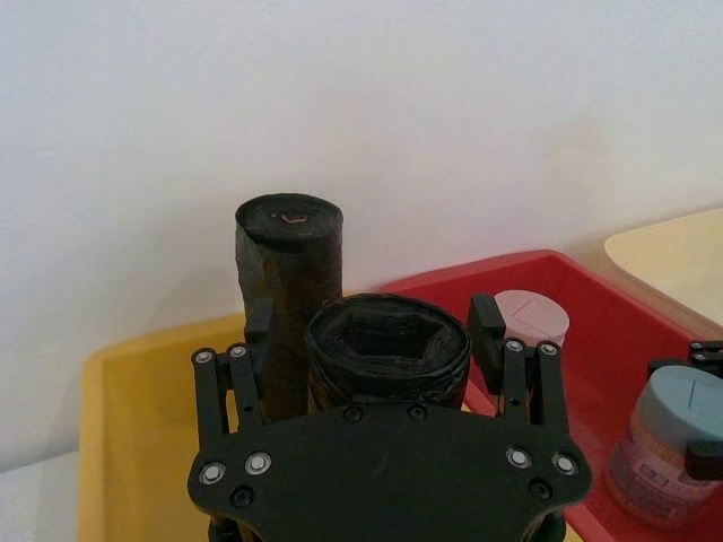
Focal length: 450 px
What distance is the spot at pixel (x=625, y=130) from the camera at in inches? Format: JSON

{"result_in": 15.3}

I want to know how far the spot at pixel (x=503, y=117) is from the camera. Answer in inches. Format: JSON

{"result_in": 12.4}

the spot at pixel (x=42, y=241) further from lens than the spot at pixel (x=123, y=395)
Format: JSON

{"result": false}

Of the spot at pixel (x=196, y=80) and the spot at pixel (x=713, y=173), which has the smaller depth? Format: JSON

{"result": "spot at pixel (x=196, y=80)"}

